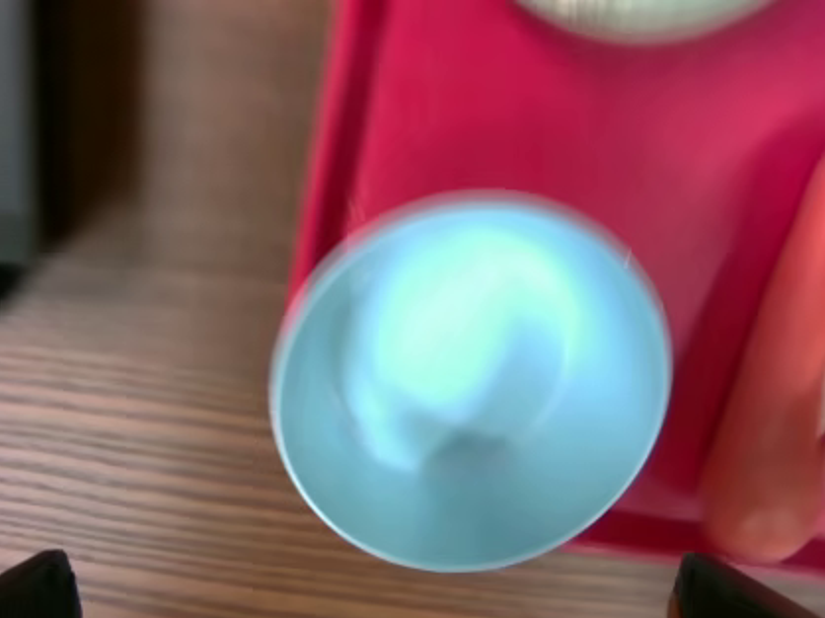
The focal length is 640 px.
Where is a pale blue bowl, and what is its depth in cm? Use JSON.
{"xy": [472, 374], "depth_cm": 23.6}
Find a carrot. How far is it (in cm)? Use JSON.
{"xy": [762, 466], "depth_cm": 22.5}
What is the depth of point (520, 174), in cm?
21.6
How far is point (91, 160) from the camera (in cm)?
20.7
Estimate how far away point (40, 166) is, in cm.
20.3
